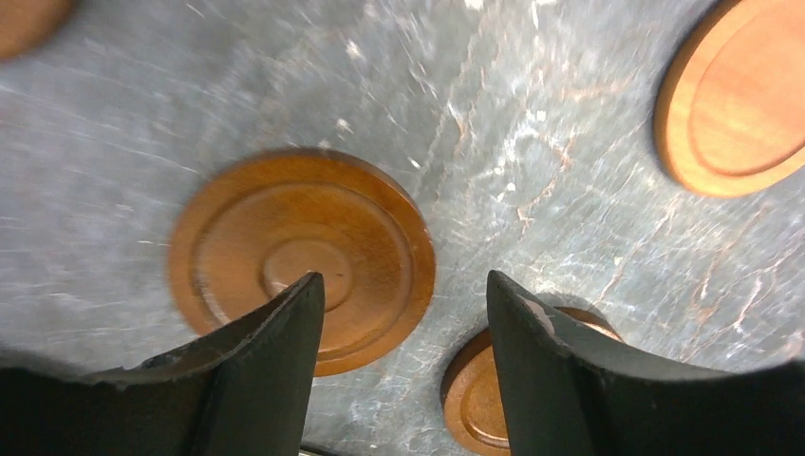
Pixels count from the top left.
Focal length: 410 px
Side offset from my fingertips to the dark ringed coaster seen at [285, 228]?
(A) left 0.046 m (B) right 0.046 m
A

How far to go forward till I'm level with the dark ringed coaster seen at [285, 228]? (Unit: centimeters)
2.2 cm

